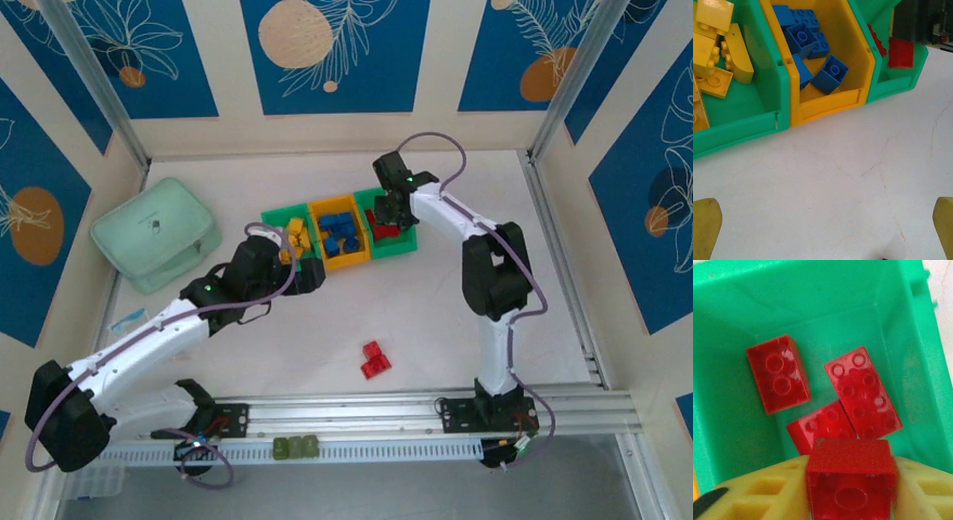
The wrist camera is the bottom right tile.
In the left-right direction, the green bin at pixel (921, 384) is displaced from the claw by 33 mm right.
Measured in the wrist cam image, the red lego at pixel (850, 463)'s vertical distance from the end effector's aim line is 13 mm up.
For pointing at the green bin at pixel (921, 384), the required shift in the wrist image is up.
